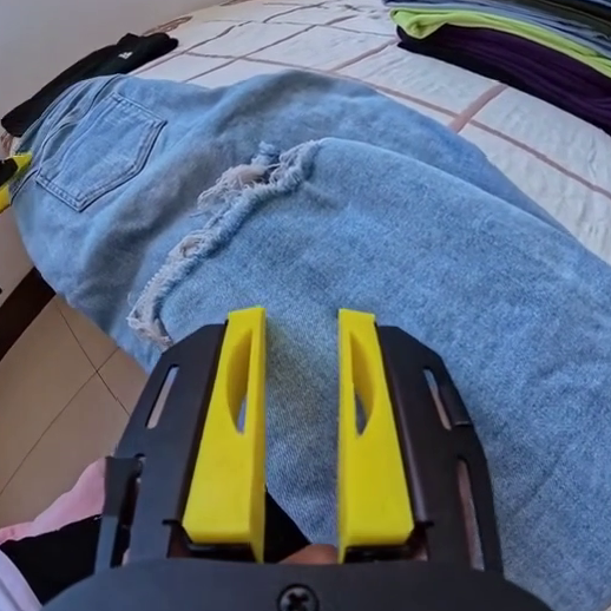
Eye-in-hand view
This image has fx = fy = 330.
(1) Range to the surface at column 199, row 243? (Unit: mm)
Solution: Around 215 millimeters.
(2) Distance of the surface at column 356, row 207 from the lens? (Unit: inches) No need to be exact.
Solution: 8 inches from the camera.
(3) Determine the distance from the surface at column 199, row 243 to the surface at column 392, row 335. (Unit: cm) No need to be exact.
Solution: About 16 centimeters.
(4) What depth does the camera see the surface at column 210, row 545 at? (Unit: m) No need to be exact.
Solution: Its depth is about 0.05 meters.
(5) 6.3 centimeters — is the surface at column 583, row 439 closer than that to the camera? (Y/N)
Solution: N.
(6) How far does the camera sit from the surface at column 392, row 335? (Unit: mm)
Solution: The surface at column 392, row 335 sits about 105 millimeters away.
